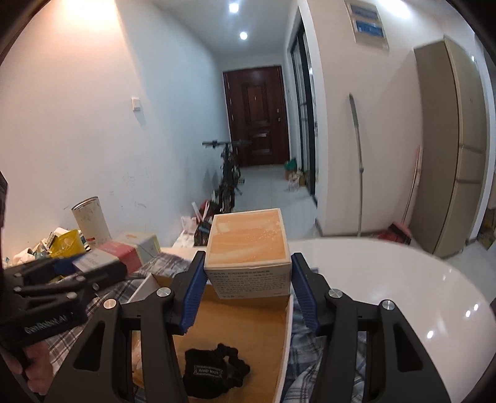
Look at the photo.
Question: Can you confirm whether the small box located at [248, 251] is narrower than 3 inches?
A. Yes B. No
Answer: A

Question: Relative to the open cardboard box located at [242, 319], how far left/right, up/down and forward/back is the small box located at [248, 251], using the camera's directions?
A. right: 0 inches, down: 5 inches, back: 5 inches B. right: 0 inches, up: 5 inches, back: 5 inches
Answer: B

